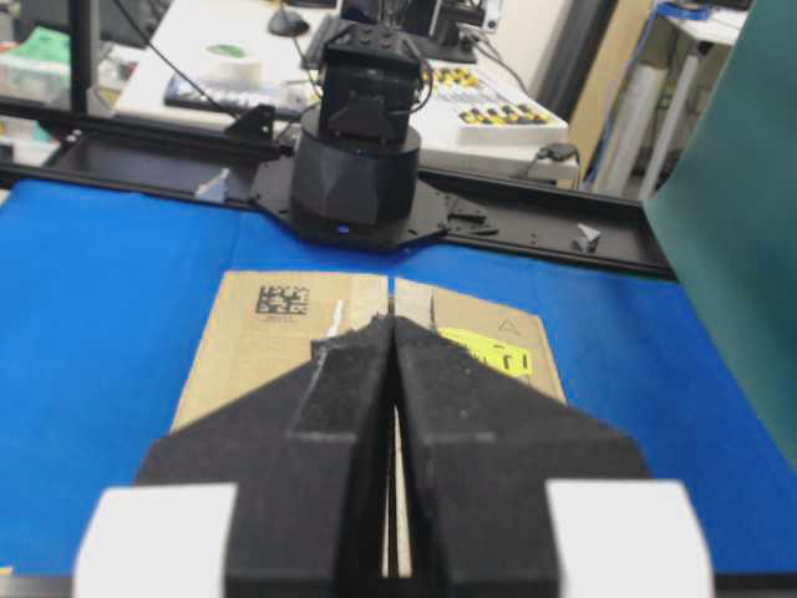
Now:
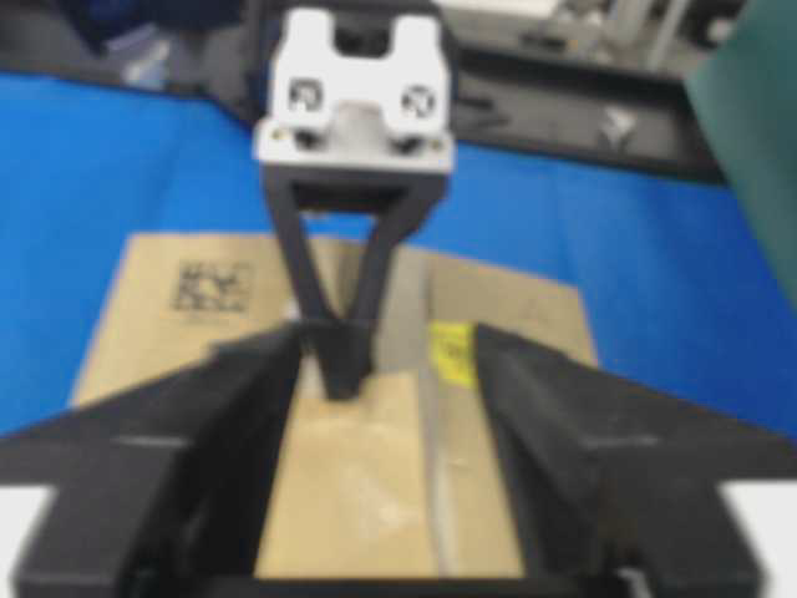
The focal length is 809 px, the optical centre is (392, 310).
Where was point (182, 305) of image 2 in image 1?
[262, 311]
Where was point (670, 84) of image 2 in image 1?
[630, 205]
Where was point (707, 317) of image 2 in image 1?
[657, 371]
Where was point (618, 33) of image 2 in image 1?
[604, 188]
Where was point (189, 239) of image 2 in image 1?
[264, 274]
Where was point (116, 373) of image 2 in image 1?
[221, 345]
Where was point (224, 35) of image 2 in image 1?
[270, 165]
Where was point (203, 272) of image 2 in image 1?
[274, 292]
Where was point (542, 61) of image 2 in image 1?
[525, 188]
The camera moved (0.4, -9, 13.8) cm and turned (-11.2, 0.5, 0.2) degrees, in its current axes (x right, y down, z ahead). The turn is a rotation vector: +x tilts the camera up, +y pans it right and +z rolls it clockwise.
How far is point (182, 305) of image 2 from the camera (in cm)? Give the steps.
Match in image 1: (262, 311)
Lens distortion: small
Corrected for the turn = (262, 311) rotated by (11.2, -0.5, -0.2) degrees = (252, 151)
Disparity in y = 151 − 305 = -154 px
Pixels from centre = 151 − 310 = -159 px
Depth = (focal length × move down − pixels from centre × move ahead) / disparity = (809 × (-9) − (-159) × 13.8) / (-154) = (-7281 − (-2194.2)) / (-154) = -5086.8 / (-154) = 33.0 cm
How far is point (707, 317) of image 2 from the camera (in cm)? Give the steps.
Match in image 1: (657, 371)
Lens distortion: small
Corrected for the turn = (657, 371) rotated by (11.2, -0.5, -0.2) degrees = (650, 211)
Disparity in y = 211 − 317 = -106 px
Pixels from centre = 211 − 310 = -99 px
Depth = (focal length × move down − pixels from centre × move ahead) / disparity = (809 × (-9) − (-99) × 13.8) / (-106) = (-7281 − (-1366.2)) / (-106) = -5914.8 / (-106) = 55.8 cm
